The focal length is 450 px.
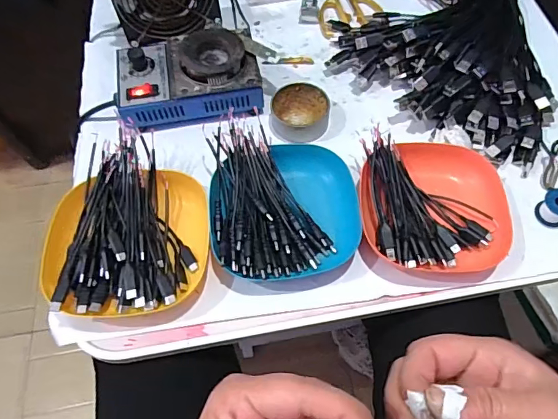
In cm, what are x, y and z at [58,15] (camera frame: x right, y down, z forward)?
(-34.6, -30.7, 74.4)

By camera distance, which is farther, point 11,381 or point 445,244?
point 11,381

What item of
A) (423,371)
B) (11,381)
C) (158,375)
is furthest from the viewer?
(11,381)

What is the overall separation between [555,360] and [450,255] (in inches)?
15.46

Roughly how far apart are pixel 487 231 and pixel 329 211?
153 millimetres

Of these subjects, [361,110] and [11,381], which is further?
[11,381]

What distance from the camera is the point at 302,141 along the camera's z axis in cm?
49.9

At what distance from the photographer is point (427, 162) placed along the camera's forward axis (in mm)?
451

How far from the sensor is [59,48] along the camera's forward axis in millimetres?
779

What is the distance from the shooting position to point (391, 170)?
43.1cm

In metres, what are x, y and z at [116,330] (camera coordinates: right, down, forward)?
(-0.138, 0.104, 0.408)

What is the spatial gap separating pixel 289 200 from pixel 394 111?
6.98 inches

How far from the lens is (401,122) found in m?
0.501

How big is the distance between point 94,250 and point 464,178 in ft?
1.156

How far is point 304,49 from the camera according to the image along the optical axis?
1.853 ft

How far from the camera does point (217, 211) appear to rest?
424 mm

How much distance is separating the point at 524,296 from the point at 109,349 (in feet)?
2.019

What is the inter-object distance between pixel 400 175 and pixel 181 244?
8.67 inches

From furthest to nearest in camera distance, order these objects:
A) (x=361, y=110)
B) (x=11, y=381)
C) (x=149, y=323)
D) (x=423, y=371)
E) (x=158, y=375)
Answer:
(x=11, y=381) → (x=361, y=110) → (x=158, y=375) → (x=149, y=323) → (x=423, y=371)

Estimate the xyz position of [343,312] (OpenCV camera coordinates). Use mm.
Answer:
(59, 93, 407)

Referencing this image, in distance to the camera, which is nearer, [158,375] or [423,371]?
[423,371]

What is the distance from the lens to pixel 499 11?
0.505 meters

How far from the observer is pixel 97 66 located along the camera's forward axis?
21.90 inches
